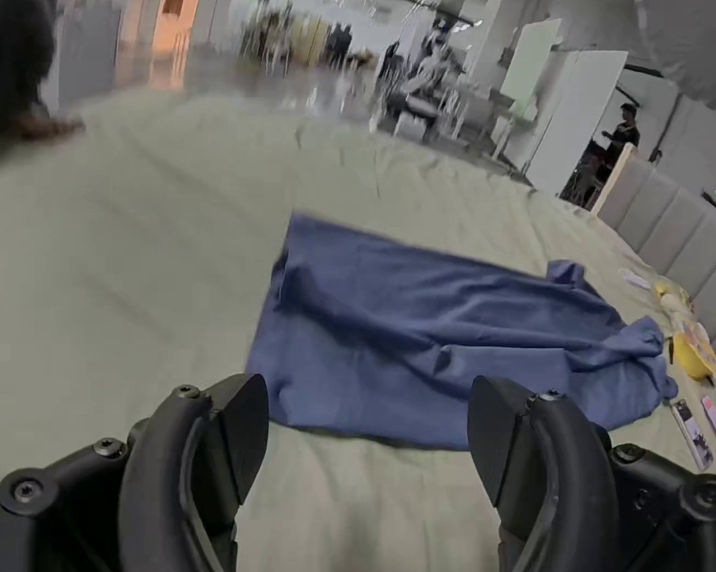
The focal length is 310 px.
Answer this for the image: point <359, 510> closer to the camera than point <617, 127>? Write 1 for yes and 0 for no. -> 1
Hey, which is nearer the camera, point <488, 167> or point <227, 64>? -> point <488, 167>
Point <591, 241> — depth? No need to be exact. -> approximately 81 cm
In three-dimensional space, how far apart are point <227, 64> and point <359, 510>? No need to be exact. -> approximately 597 cm
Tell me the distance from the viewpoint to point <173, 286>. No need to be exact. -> approximately 28 cm
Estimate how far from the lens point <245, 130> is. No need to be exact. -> approximately 64 cm
